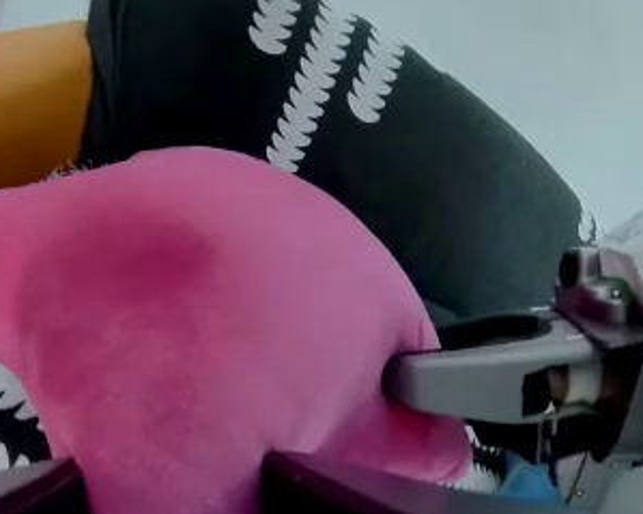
Give the depth of the larger black cushion at x=349, y=123 relative to the camera.
(a) 0.73 metres (b) 0.40 metres
(b) 0.40 metres
Which lies at the greater depth: the point at x=431, y=244 or the point at x=293, y=162?
(a) the point at x=431, y=244 (b) the point at x=293, y=162
(a) the point at x=431, y=244
How far away from the viewer does the point at x=370, y=164 sit?
(a) 0.22 metres (b) 0.43 metres (c) 0.11 metres (d) 0.85 metres
(b) 0.43 metres
Determine whether the point at x=407, y=82 is positioned farther from the camera than the point at x=244, y=13.
(a) No (b) Yes
(b) Yes
Compute the depth of the point at x=310, y=95 in camera coordinates.
(a) 0.38 metres (b) 0.81 metres
(a) 0.38 metres
